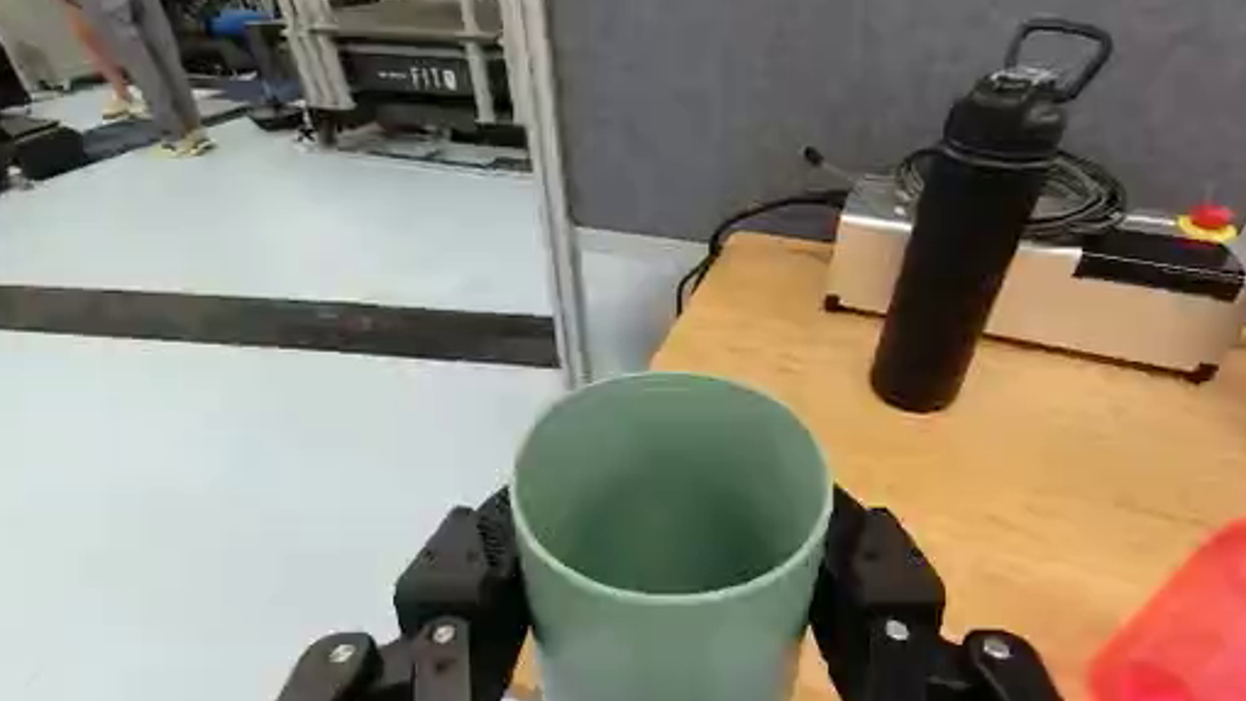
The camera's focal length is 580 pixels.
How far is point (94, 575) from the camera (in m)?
1.134
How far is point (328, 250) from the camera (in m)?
2.234
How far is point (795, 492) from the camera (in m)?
0.157
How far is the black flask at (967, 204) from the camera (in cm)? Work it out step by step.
Physical size ≈ 7.0 cm
Endpoints: (924, 185), (1022, 229)
Size in the image = √((1022 − 924)² + (229 − 185)²) = 107 px
Depth = focal length × physical size / size in the image = 580 × 7.0 / 107 = 37.9 cm
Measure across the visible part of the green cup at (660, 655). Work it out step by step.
Physical size ≈ 6.0 cm
Endpoints: (535, 630), (789, 681)
Size in the image = √((789 − 535)² + (681 − 630)²) = 259 px
